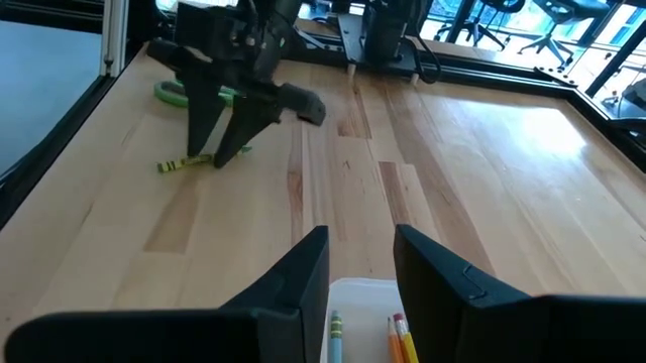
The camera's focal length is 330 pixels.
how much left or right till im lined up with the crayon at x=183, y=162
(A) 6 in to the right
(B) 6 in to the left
(B)
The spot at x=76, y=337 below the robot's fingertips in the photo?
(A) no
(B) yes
(B)
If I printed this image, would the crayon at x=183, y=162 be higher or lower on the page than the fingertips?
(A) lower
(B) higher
(B)
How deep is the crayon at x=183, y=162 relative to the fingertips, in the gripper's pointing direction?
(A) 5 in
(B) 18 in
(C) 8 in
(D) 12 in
(C)
